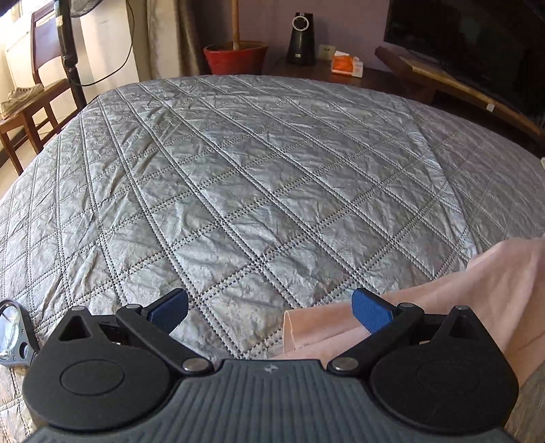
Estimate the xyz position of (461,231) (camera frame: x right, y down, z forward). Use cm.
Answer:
(15.5, 0.1, 16.5)

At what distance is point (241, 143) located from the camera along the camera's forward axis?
0.22 m

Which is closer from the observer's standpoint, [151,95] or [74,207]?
[74,207]

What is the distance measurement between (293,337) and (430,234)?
0.13 meters

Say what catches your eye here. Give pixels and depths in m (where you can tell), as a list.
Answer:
- orange box (346, 65)
- bedspread (255, 187): 0.183 m
- red plant pot (235, 60)

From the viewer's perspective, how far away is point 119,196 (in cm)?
17.5

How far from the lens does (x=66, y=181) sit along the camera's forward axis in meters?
0.19

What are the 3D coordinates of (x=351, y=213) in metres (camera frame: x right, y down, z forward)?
(0.056, -0.011, 0.170)

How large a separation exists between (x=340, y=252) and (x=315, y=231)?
2.1cm

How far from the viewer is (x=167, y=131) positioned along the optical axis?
235mm

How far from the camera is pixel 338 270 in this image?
144mm

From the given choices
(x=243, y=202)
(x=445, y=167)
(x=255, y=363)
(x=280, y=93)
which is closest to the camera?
(x=255, y=363)

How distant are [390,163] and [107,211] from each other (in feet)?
0.80

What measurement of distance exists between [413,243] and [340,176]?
7.7cm

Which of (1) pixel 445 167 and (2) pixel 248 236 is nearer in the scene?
(2) pixel 248 236

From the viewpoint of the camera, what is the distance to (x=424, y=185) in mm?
197

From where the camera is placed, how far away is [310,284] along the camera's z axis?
138 mm

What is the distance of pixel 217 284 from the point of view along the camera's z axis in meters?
0.14
